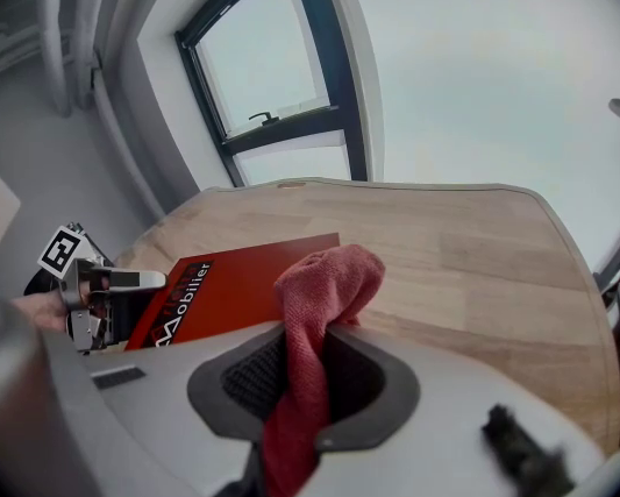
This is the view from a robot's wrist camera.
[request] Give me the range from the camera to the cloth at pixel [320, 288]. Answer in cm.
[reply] 9.8 centimetres.
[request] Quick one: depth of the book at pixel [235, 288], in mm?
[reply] 173 millimetres.
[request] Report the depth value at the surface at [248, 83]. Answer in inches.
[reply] 27.4 inches.
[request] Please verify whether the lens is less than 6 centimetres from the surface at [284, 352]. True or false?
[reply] False.
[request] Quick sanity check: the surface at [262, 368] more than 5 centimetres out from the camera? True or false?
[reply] True.
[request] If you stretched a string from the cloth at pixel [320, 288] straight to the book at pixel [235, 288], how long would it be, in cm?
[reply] 11.3 centimetres.
